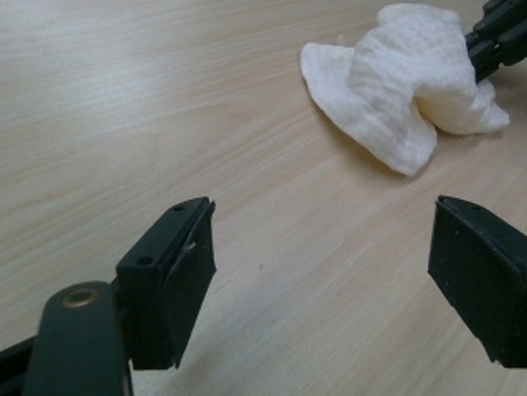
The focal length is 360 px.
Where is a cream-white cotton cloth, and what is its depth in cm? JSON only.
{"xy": [394, 86], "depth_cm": 20.0}
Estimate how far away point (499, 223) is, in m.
0.085
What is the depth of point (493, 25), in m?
0.253
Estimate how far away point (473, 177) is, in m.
0.219
